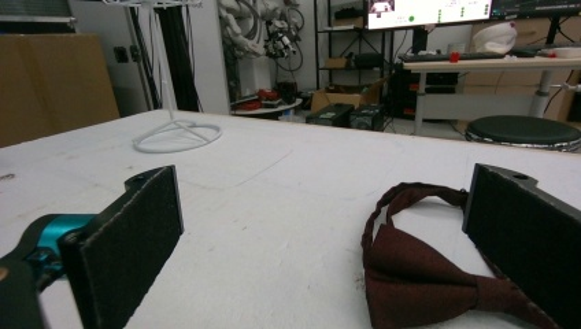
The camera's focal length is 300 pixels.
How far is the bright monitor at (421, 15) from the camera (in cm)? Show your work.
Real span ≈ 57.1 cm
Edges: (369, 15), (489, 15)
Span in pixels = 489 - 369 = 120 px
Distance from the camera = focal length × real span / span in pixels = 300 × 57.1 / 120 = 142.8 cm
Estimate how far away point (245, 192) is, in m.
0.297
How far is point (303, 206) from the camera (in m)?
0.265
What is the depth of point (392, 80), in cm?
268.6
